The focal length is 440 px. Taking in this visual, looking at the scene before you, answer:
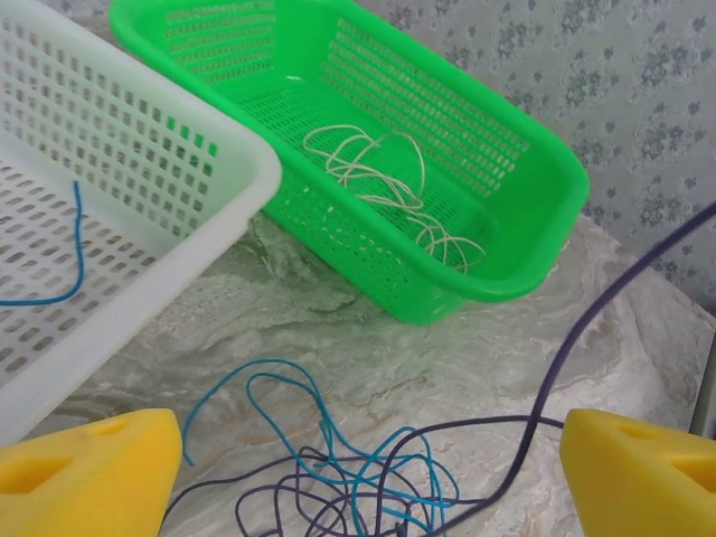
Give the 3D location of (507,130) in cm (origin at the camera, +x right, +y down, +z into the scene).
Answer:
(14.2, -13.7, 43.0)

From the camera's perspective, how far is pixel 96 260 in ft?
0.93

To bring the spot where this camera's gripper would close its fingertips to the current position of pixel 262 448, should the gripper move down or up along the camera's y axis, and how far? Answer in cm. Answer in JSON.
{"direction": "down", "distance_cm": 6.8}

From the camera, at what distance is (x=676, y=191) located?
0.54m

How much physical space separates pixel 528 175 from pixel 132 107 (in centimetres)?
34.5

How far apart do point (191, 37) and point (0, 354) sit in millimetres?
296

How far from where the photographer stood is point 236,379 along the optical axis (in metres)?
0.27

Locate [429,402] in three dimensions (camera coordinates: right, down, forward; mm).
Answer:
(46, 93, 308)

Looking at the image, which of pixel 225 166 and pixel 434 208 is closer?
pixel 225 166

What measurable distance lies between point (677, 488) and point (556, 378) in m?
0.33

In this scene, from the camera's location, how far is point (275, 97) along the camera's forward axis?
18.64 inches

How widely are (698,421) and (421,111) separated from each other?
393mm

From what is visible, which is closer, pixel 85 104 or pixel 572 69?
pixel 85 104

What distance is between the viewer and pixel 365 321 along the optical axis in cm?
33.4

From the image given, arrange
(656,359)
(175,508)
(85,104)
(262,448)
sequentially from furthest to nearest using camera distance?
(656,359)
(85,104)
(262,448)
(175,508)

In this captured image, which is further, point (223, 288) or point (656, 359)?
point (656, 359)

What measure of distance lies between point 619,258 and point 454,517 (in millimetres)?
383

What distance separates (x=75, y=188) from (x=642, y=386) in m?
0.48

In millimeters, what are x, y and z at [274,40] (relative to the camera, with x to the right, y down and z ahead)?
(-95, -244, 466)

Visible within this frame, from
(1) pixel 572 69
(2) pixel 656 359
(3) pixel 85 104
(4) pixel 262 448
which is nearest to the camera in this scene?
(4) pixel 262 448

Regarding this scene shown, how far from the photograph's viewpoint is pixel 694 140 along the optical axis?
504 millimetres

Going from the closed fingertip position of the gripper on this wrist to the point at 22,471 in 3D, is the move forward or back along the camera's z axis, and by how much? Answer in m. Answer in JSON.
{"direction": "back", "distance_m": 0.022}

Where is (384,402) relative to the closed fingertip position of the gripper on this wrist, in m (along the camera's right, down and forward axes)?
(0.013, 0.055, 0.204)

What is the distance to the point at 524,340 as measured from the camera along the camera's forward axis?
14.82 inches

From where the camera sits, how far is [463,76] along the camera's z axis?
17.12 inches

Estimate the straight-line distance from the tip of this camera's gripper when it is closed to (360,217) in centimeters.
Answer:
17.7

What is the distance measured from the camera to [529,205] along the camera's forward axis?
0.42m
